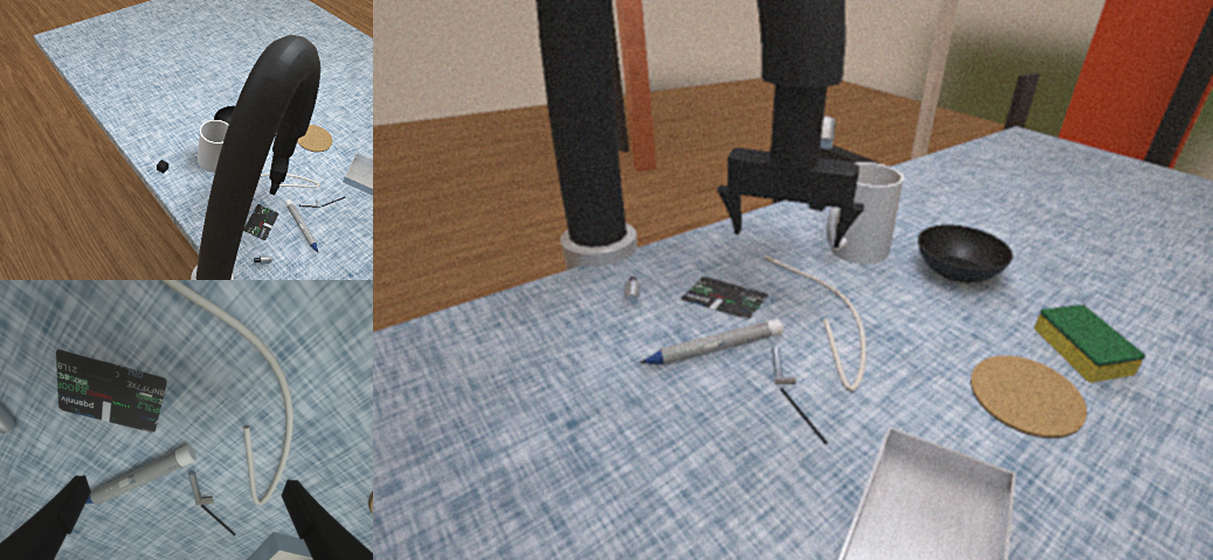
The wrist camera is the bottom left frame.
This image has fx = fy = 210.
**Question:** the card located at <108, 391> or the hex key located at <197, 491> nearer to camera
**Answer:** Should be the card.

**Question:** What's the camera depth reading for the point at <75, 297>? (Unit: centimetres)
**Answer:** Approximately 14 centimetres.

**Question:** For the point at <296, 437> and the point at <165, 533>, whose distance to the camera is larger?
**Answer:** I'd go with the point at <165, 533>.

